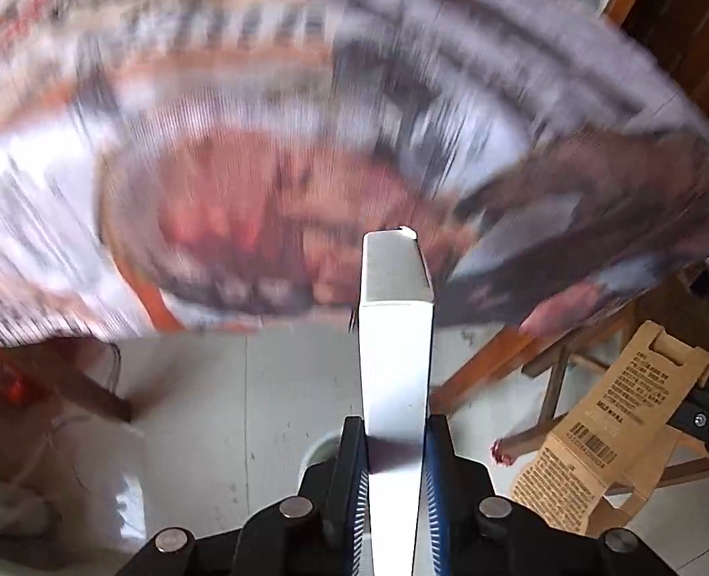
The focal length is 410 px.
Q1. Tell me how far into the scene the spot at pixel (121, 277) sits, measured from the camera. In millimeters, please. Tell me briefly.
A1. Seen from the camera, the spot at pixel (121, 277) lies at a depth of 218 mm.

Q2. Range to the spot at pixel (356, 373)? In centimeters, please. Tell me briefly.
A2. Seen from the camera, the spot at pixel (356, 373) lies at a depth of 82.5 cm.

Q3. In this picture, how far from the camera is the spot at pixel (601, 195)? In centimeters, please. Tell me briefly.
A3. The distance from the camera to the spot at pixel (601, 195) is 18.1 cm.

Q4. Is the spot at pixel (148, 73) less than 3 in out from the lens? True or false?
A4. false

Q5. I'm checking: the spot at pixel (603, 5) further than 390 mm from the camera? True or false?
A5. true

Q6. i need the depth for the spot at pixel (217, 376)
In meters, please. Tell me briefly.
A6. From the viewpoint of this photo, the spot at pixel (217, 376) is 0.782 m away.

